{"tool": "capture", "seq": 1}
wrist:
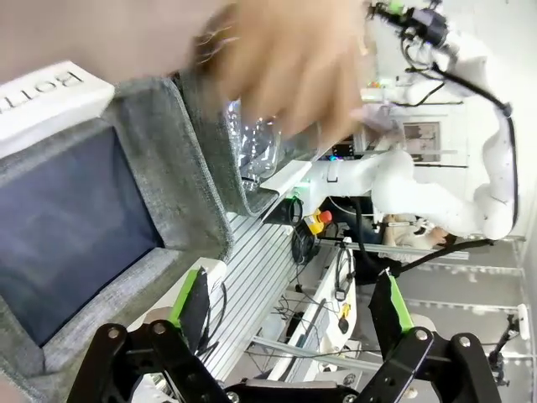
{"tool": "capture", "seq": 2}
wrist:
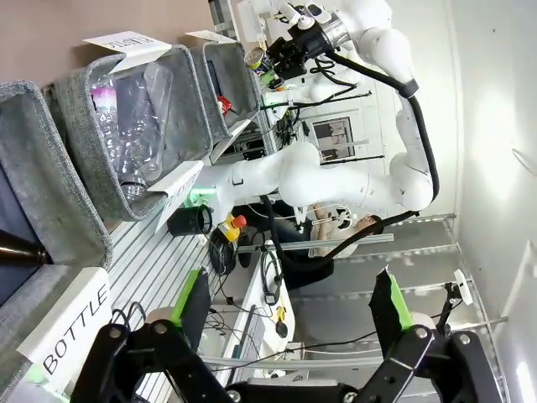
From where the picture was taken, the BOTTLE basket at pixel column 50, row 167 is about 266 millimetres away.
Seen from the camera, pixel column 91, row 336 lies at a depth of 280 millimetres.
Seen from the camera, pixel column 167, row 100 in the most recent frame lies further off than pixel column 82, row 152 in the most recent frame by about 205 millimetres.
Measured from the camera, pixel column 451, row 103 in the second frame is 2772 millimetres away.
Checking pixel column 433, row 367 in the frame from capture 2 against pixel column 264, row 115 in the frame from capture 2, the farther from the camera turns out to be pixel column 264, row 115 in the frame from capture 2.
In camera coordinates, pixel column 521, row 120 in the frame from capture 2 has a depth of 1730 millimetres.
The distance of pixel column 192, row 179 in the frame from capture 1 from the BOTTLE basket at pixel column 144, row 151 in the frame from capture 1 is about 75 millimetres.
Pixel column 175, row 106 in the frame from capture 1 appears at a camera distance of 296 millimetres.
